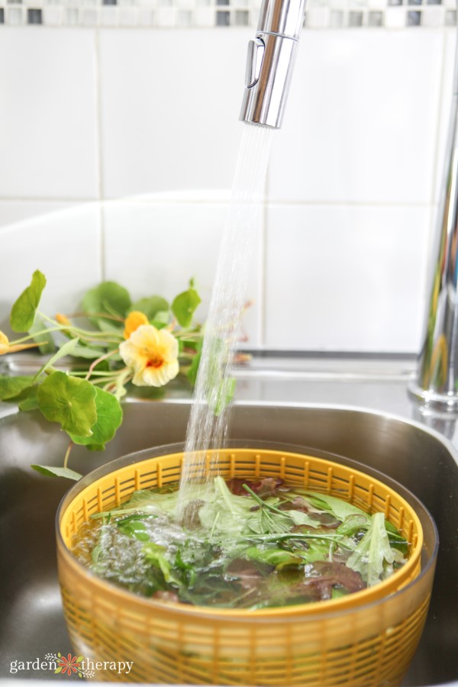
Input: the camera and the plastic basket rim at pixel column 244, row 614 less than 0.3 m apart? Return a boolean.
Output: false
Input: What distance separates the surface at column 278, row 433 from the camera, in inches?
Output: 38.6 in or so.
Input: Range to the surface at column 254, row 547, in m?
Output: About 0.763 m from the camera.
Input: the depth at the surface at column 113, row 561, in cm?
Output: Depth: 74.3 cm.
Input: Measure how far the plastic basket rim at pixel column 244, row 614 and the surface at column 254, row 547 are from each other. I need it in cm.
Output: 11.2 cm or so.
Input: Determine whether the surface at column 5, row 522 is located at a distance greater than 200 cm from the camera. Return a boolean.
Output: false
